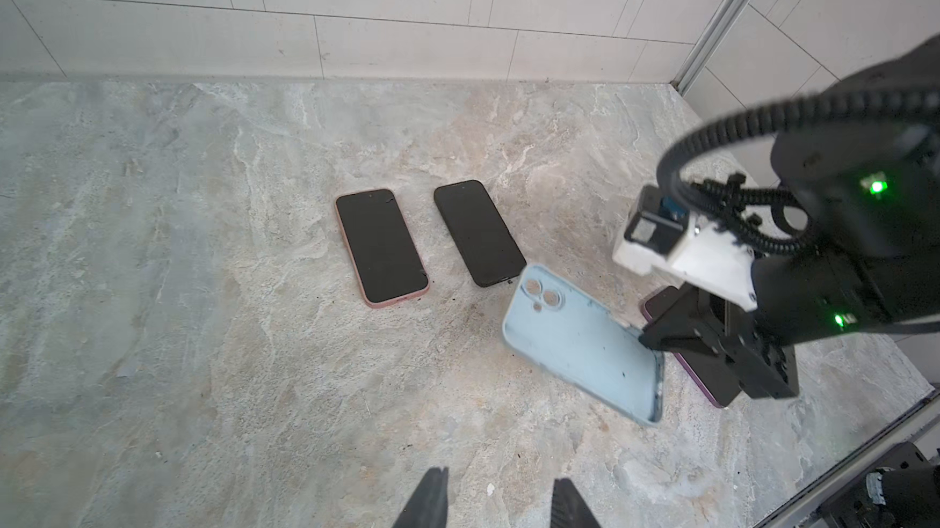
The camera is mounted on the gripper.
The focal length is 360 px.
the spot where the purple phone at 717,382 is: what camera-relative move (left/right, up/down, forward/back) gets the black phone at 491,255 there? I need it in centimetres. right: 27.6 cm, down: 14.6 cm, back: 1.3 cm
Judging by the picture, is the gripper right of the pink-edged phone at 381,246 or left of it? right
Taking the purple phone at 717,382 as the reference point, is the light blue phone case at 563,331 to the right or to the left in the picture? left
In this photo, which way must the light blue phone case at 563,331 travel vertically to reach the pink-edged phone at 381,246: up or down? up
Imagine the robot picked up the purple phone at 717,382 and placed it at the light blue phone case at 563,331. Would it have moved the object closer to the camera or farther from the camera? closer
